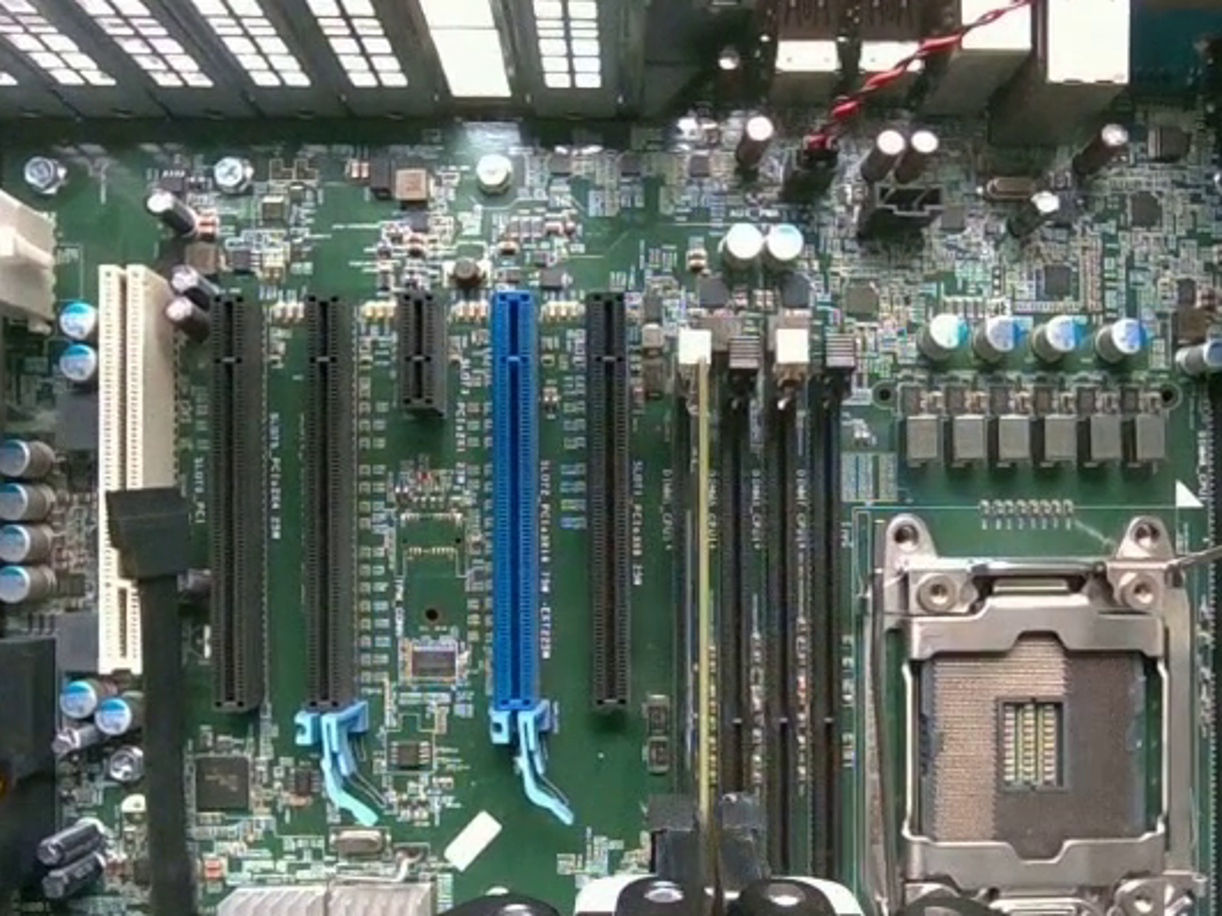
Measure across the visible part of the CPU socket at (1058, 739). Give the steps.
Actual span: about 7.3 cm
Edges: (880, 739), (1193, 739)
Span in pixels = 1193 - 880 = 313 px
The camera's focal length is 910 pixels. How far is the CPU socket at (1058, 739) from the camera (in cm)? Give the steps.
Depth = focal length * actual span / span in pixels = 910 * 7.3 / 313 = 21.2 cm
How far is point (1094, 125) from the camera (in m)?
0.208
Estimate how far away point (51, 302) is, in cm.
20.0
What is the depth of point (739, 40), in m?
0.196
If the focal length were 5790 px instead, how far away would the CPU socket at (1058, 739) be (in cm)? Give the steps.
Depth = focal length * actual span / span in pixels = 5790 * 7.3 / 313 = 135.0 cm
